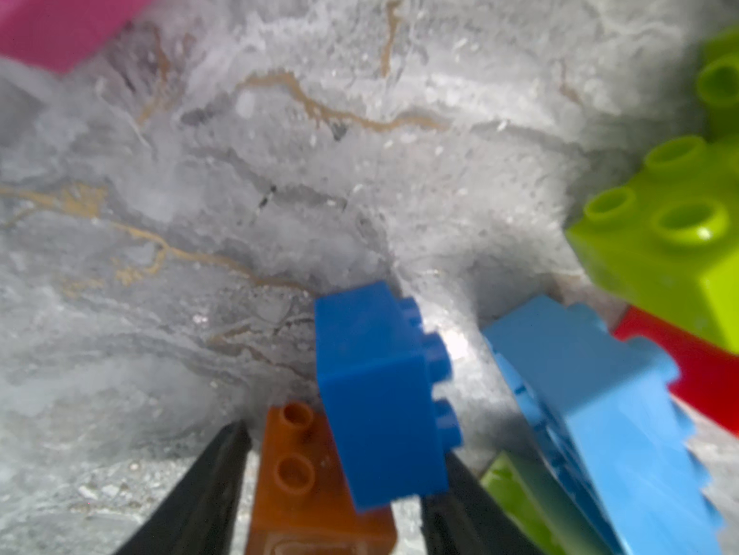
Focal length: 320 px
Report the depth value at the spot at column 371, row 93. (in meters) Estimated at 0.072 meters.
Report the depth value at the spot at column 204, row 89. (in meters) Estimated at 0.065 meters.
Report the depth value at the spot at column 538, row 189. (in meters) Estimated at 0.086 meters.
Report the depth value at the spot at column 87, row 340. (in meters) Estimated at 0.078 meters.
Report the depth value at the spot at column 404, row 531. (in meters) Estimated at 0.121 meters.
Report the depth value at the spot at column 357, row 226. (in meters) Estimated at 0.081 meters.
